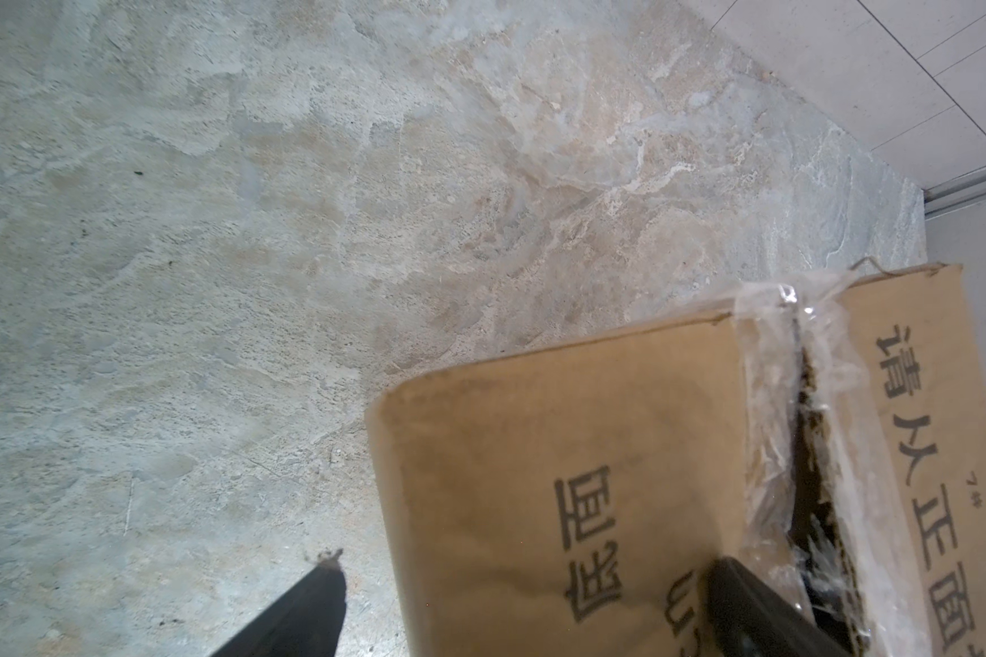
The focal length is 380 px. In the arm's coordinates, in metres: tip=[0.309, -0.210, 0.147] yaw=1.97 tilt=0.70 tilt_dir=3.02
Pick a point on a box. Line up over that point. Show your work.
Box: at (559, 470)
Going straight down, the gripper lands at: (522, 580)
Gap right in the picture ≈ -0.005 m, after correcting for the viewing angle (in raw pixels, the point is right of the landing spot)
Gap up in the picture ≈ 0.028 m
Picture right, in the arm's axes = (cos(yaw), sin(yaw)) = (cos(1.97), sin(1.97)) = (-0.389, 0.921)
Picture up, in the arm's axes = (-sin(yaw), cos(yaw)) = (-0.921, -0.389)
Move = gap right · picture right + gap up · picture up = -0.005 · (-0.389, 0.921) + 0.028 · (-0.921, -0.389) = (-0.024, -0.015) m
Goal = tip + move = (0.309, -0.210) + (-0.024, -0.015) = (0.285, -0.225) m
Length of the move = √((-0.024)² + (-0.015)²) = 0.028 m
Already lined up (within 0.02 m)? 0.028 ≥ 0.02, so no
